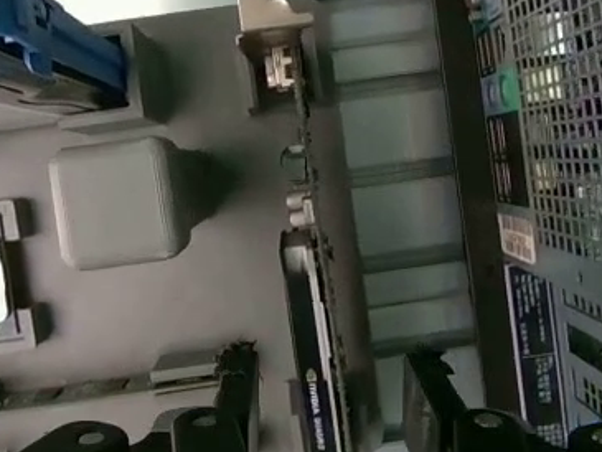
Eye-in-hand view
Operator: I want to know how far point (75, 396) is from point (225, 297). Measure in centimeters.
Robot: Best guess: 7.4 cm.
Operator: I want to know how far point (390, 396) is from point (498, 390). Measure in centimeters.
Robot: Best guess: 4.8 cm.
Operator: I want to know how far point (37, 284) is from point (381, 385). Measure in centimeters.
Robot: Best guess: 16.1 cm.
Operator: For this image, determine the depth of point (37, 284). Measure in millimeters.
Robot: 287 mm, roughly.
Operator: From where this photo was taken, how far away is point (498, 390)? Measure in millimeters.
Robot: 290 mm.
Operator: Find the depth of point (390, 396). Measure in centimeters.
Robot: Around 30.5 cm.
